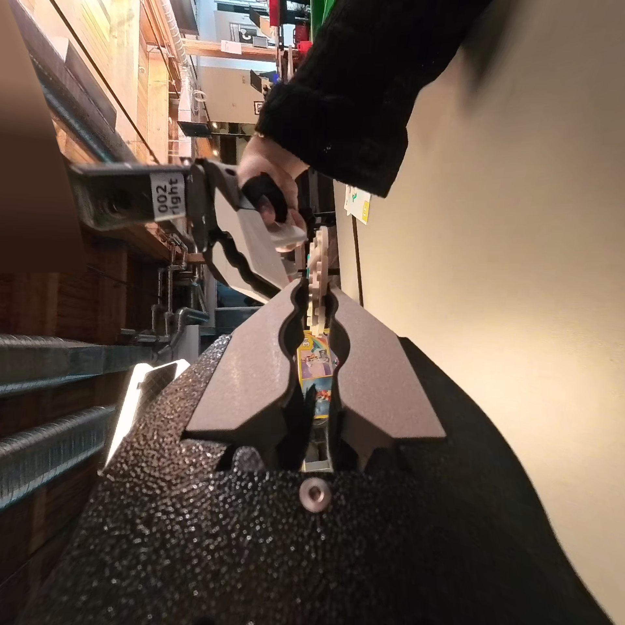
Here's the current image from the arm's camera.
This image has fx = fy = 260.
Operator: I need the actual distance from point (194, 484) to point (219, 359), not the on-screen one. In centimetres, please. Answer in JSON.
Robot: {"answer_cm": 3.9}
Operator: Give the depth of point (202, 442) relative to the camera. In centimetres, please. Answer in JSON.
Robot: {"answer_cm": 6.2}
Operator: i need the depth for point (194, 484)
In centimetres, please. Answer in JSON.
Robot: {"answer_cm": 5.1}
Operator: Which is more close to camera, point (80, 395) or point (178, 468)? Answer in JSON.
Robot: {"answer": "point (178, 468)"}
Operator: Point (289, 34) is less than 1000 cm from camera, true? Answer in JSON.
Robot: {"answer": true}
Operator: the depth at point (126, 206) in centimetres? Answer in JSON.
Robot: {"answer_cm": 20.6}
